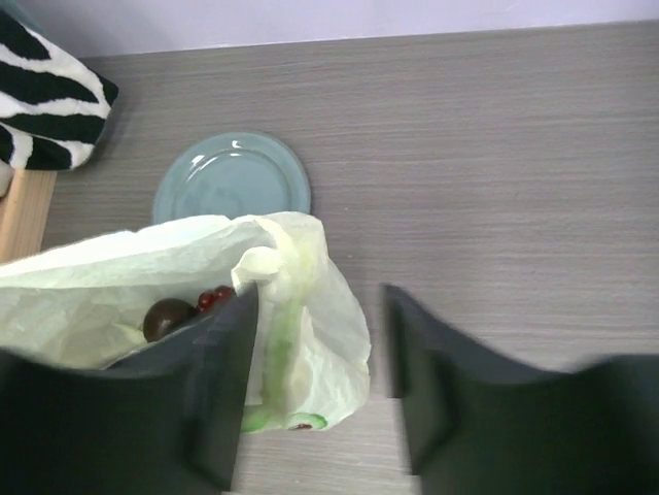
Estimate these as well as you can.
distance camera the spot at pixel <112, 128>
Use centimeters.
It's about 61 centimeters away.
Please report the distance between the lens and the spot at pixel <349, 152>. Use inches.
About 21 inches.
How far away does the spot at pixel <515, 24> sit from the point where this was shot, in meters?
Around 0.55 meters.
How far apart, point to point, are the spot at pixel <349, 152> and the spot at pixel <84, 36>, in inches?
Roughly 18 inches.
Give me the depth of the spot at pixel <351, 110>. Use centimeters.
I'd say 56 centimeters.
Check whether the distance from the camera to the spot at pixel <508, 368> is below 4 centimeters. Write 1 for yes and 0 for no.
0
